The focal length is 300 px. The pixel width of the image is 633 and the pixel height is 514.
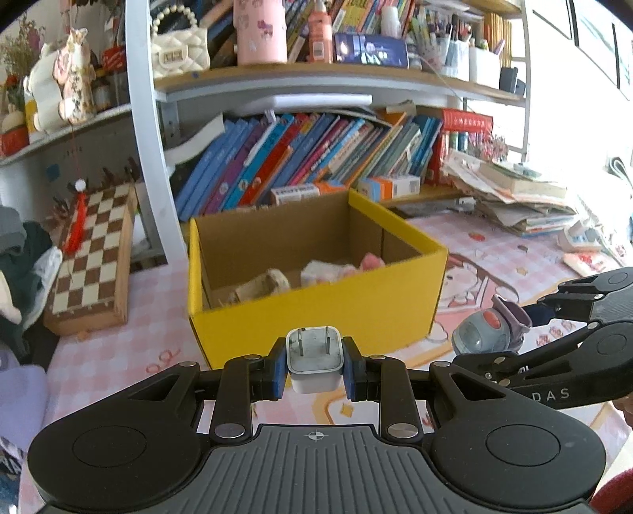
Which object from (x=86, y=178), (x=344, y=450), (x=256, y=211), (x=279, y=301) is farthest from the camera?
(x=86, y=178)

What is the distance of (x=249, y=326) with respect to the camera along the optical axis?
22.2cm

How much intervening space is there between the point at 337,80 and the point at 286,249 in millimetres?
416

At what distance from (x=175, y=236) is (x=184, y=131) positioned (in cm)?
33.4

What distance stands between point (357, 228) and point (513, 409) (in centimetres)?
39.4

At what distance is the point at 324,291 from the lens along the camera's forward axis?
0.757 ft

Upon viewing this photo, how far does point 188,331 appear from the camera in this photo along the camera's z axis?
1.163 feet

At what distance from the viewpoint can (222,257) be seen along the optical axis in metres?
0.41

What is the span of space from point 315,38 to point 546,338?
0.62 m

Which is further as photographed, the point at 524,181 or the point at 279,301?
the point at 524,181

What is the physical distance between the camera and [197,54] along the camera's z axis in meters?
0.36

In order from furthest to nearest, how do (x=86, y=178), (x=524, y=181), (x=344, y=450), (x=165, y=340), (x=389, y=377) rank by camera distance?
(x=86, y=178) → (x=524, y=181) → (x=165, y=340) → (x=389, y=377) → (x=344, y=450)

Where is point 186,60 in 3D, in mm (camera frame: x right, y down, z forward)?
(-216, -350, 357)

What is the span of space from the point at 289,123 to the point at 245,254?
0.30 m

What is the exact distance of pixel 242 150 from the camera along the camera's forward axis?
53.9 centimetres

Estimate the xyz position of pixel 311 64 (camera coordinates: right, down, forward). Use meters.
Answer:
(-0.011, -0.371, 0.431)

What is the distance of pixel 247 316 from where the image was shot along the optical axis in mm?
217

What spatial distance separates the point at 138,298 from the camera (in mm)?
418

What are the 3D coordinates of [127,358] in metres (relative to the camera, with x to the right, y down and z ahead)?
(-0.243, 0.110, 0.311)

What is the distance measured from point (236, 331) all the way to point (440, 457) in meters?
0.19

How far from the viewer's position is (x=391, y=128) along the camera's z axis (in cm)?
59.4

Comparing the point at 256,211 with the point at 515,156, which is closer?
the point at 256,211

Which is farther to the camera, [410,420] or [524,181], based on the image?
[524,181]
